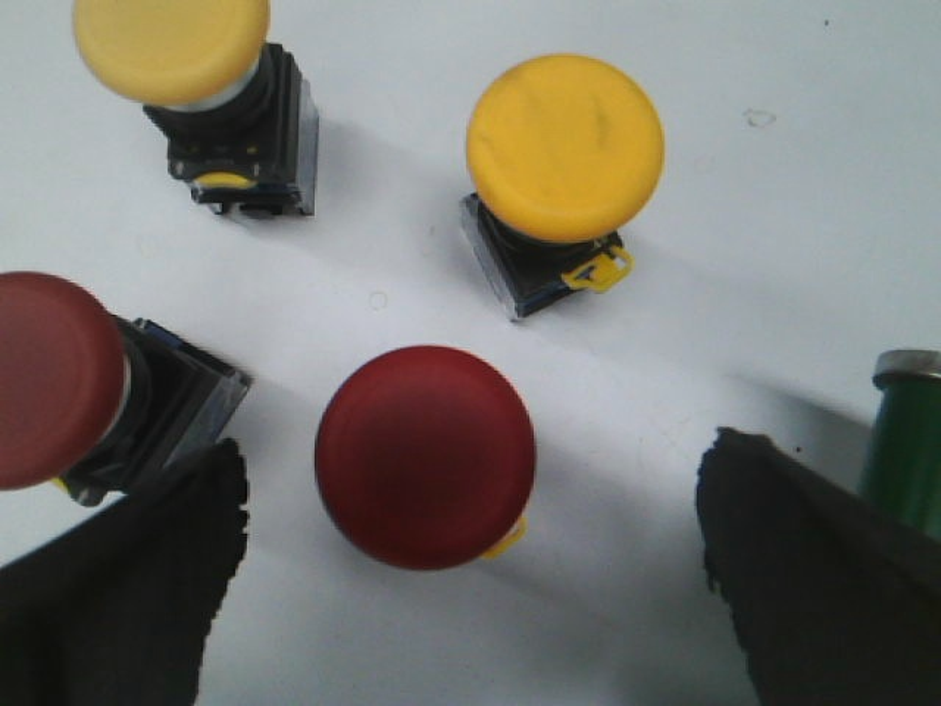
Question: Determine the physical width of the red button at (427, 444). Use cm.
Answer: 3.8 centimeters.

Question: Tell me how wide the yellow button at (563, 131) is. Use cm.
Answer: 3.8 centimeters.

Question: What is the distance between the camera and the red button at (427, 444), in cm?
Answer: 12.4 centimeters.

